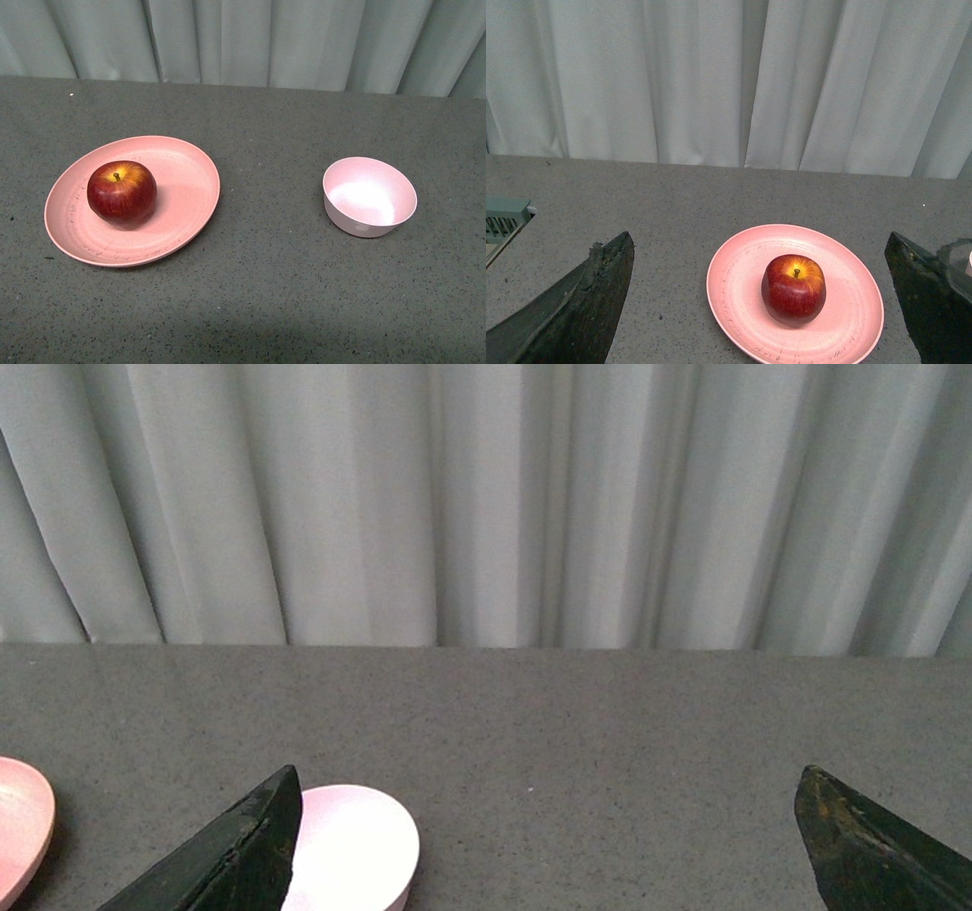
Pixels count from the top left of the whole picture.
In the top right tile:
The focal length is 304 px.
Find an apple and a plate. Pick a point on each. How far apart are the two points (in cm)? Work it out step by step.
Apple: at (794, 289), depth ≈ 33.6 cm
Plate: at (736, 302), depth ≈ 39.6 cm
Difference across the image ≈ 7.2 cm
Depth difference = 39.6 − 33.6 = 6.0 cm
Distance = √(difference across the image² + depth difference²) = √(7.2² + 6.0²) = 9.4 cm
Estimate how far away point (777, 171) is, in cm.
70.1
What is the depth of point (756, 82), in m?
0.611
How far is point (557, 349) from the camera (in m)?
0.062
